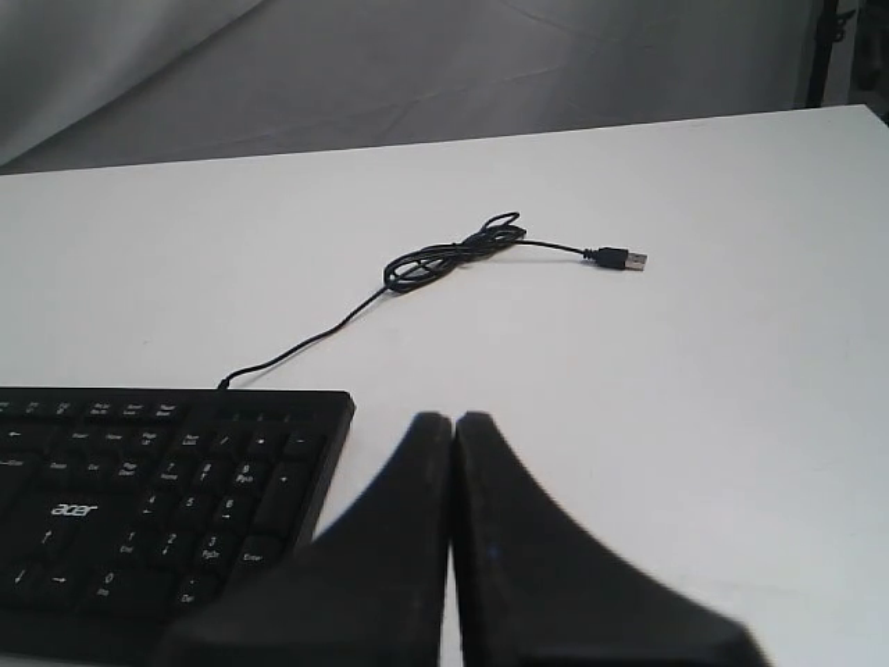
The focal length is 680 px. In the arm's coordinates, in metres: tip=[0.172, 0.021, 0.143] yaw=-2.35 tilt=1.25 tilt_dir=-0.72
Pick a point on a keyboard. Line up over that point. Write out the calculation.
Keyboard: pixel (149, 500)
Going straight down, the gripper lands: below the image
Gap right in the image ≈ -0.159 m
Gap up in the image ≈ 0.121 m
Image right, in the arm's axes = (cos(yaw), sin(yaw)) = (cos(-2.35), sin(-2.35)) = (-0.703, -0.711)
Image up, in the arm's axes = (-sin(yaw), cos(yaw)) = (0.711, -0.703)
Move = gap right · image right + gap up · image up = -0.159 · (-0.703, -0.711) + 0.121 · (0.711, -0.703) = (0.198, 0.028) m
New position = tip + move = (0.172, 0.021) + (0.198, 0.028) = (0.370, 0.049) m
Length of the move = √(0.198² + 0.028²) = 0.200 m
Already lined up (within 0.02 m)? 0.200 ≥ 0.02, so no
